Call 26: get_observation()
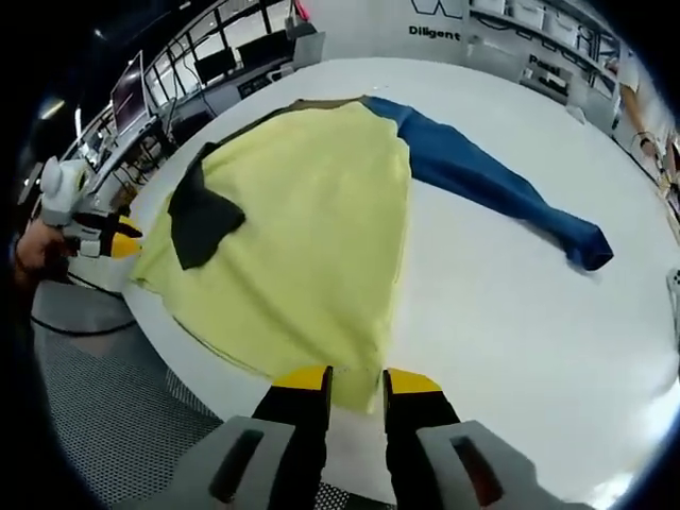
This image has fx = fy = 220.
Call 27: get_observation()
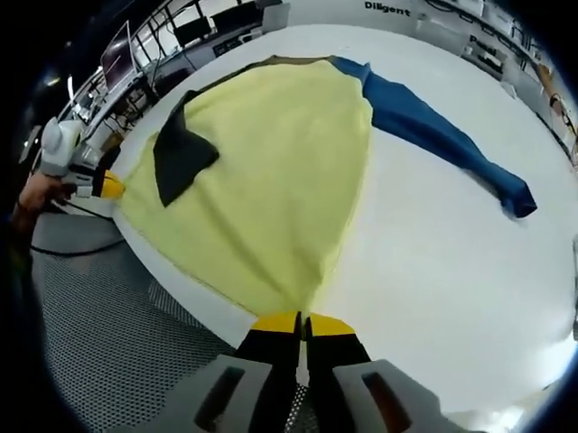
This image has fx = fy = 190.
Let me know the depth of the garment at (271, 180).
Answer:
About 158 mm.
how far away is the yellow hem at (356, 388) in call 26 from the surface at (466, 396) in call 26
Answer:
About 69 mm.
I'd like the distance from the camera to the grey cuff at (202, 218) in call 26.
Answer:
About 197 mm.
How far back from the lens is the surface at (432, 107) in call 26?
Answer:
About 294 mm.
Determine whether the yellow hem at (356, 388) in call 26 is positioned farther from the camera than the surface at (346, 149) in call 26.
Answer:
No.
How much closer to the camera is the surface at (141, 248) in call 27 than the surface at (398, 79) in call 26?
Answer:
252 mm.
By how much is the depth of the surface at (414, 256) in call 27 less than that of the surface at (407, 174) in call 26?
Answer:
64 mm.
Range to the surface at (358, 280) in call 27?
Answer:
About 123 mm.
